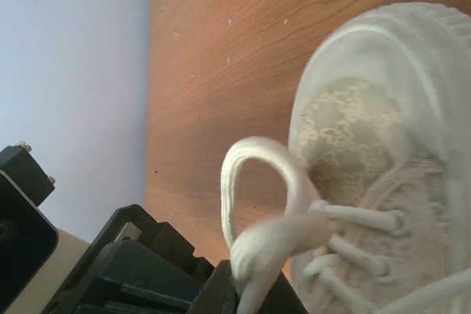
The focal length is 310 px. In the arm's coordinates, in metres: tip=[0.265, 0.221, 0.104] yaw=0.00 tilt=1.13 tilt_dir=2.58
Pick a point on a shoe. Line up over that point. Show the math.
Shoe: pixel (384, 231)
Going straight down, the gripper lands at: (333, 261)
Offset right in the image: about 0.017 m
Offset up in the image: about 0.012 m
Image right, in the arm's axes = (cos(yaw), sin(yaw)) = (cos(0.00), sin(0.00)) = (1.000, 0.000)
Image up, in the arm's axes = (-sin(yaw), cos(yaw)) = (0.000, 1.000)
Move = offset right * image right + offset up * image up = 0.017 * (1.000, 0.000) + 0.012 * (0.000, 1.000) = (0.017, 0.012) m
Goal = tip + move = (0.265, 0.221) + (0.017, 0.012) = (0.282, 0.233) m
Length of the move = sqrt(0.017^2 + 0.012^2) = 0.021 m
Lined up before the move (within 0.02 m)? 0.021 >= 0.02, so no
